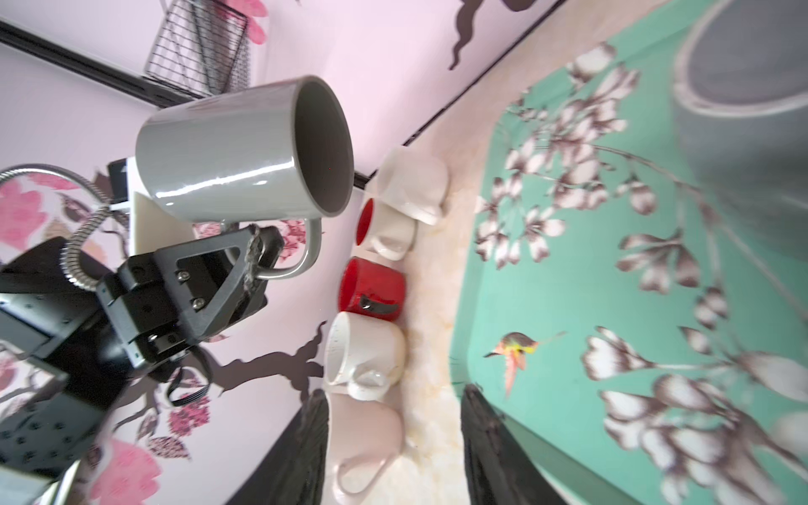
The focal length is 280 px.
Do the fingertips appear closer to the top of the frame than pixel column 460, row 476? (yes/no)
yes
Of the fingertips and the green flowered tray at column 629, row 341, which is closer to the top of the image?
the green flowered tray at column 629, row 341
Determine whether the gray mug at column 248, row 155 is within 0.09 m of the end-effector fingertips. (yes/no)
no
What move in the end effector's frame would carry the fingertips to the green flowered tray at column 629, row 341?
right: 0.147 m, then down: 0.043 m, then forward: 0.072 m
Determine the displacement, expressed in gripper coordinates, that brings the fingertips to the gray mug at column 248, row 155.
left: 0.081 m, then up: 0.059 m, then forward: 0.096 m
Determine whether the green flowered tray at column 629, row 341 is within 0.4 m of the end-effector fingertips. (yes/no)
yes
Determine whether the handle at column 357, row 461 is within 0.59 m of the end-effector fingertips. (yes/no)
yes
